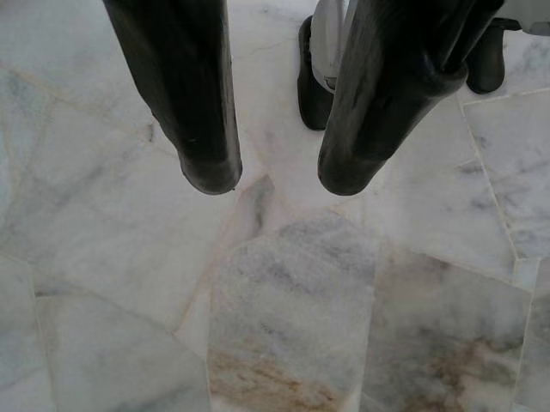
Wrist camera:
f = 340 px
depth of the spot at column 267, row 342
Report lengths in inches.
26.4
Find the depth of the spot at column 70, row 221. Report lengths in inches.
25.0
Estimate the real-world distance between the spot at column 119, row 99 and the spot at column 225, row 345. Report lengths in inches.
19.8
